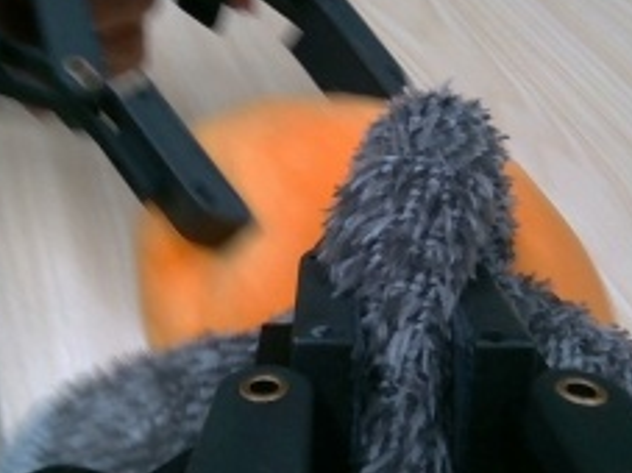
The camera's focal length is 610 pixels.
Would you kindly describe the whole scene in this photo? In the foreground, a black gripper has grey, fuzzy material pinched between its jaws. Behind it is a smooth orange object on a pale surface with a wood-grain look. Other dark, blurry mechanical parts reach in from the top of the picture.
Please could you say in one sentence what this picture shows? The picture shows a close-up of a black gripper with fuzzy grey material in its jaws, in front of an orange object on a light wood-grain surface.
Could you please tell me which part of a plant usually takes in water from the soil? The roots usually take in water from the soil.
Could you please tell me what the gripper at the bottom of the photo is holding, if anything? The gripper is holding a piece of grey, fuzzy fabric-like material between its jaws.
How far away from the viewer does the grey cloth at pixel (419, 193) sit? About 9.0 cm from the camera.
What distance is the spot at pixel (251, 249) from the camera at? Somewhere near 11.6 cm.
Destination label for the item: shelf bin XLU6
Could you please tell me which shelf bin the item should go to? The item should go to shelf bin XLU6.
